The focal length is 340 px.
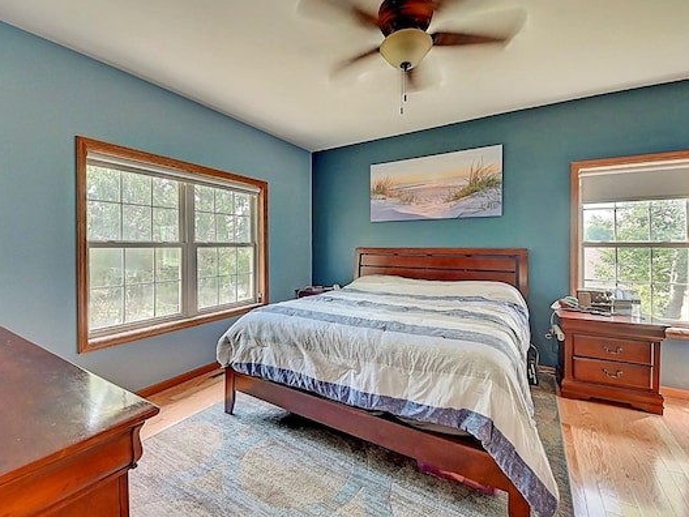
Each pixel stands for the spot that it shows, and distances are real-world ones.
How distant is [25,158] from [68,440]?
2.38 meters

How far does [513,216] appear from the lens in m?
3.54

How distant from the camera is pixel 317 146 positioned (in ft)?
15.2

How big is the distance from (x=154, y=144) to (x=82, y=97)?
1.83ft

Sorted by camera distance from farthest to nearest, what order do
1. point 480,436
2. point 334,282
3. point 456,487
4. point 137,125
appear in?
point 334,282 → point 137,125 → point 456,487 → point 480,436

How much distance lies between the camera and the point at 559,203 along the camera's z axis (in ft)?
10.9

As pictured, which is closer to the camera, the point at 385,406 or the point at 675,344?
the point at 385,406

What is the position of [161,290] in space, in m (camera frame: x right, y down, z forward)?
(-1.68, 0.29, 3.06)

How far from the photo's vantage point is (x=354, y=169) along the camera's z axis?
4536mm

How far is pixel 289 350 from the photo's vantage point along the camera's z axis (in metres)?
2.19

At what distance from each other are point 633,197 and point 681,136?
1.84 ft

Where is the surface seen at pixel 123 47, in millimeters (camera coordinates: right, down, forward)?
(-1541, -1467, 2295)

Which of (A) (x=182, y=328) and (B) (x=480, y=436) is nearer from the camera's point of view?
(B) (x=480, y=436)

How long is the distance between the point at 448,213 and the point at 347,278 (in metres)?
1.60

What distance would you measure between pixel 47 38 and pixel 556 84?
386 centimetres

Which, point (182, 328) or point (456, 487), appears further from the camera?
point (182, 328)

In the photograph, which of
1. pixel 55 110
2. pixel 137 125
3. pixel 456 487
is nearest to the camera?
pixel 456 487

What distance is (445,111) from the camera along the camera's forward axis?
3.46m

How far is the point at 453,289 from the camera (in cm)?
325

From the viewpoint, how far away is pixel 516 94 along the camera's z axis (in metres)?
3.08

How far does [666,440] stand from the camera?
88.6 inches

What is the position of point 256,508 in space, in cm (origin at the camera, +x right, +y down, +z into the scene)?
(-43, 121, 164)

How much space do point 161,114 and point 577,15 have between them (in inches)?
122
